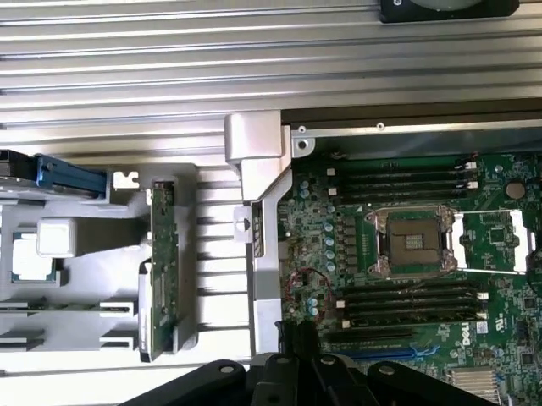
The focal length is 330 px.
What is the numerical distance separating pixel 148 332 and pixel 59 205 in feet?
0.623

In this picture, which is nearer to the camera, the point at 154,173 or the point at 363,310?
the point at 363,310

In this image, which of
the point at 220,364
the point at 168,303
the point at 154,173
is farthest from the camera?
the point at 154,173

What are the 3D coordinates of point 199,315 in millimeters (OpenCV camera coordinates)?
(-80, 123, 374)

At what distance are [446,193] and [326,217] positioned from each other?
0.133 metres

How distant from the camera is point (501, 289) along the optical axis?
35.4 centimetres

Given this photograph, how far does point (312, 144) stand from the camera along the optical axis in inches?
8.35

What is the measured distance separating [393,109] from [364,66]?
20.7 centimetres

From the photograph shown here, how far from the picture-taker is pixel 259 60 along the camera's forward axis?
1.273 feet

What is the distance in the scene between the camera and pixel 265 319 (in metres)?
0.204

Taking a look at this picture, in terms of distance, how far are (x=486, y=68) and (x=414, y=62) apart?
85 millimetres

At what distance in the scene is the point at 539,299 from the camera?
1.159ft

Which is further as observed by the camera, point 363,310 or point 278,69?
point 278,69

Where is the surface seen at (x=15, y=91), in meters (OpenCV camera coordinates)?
(-0.300, -0.136, 0.388)

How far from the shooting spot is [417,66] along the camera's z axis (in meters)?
0.388

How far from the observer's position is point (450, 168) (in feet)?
1.173

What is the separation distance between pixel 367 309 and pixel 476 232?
14.6 cm

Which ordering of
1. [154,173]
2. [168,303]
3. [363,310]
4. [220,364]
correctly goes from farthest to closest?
[154,173] → [363,310] → [168,303] → [220,364]

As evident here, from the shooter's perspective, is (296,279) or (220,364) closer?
(220,364)

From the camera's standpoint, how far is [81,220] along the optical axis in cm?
24.2

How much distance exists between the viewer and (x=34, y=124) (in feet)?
1.265

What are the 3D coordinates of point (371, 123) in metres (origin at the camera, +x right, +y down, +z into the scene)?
(0.064, -0.053, 0.211)

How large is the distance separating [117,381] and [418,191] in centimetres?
39.6
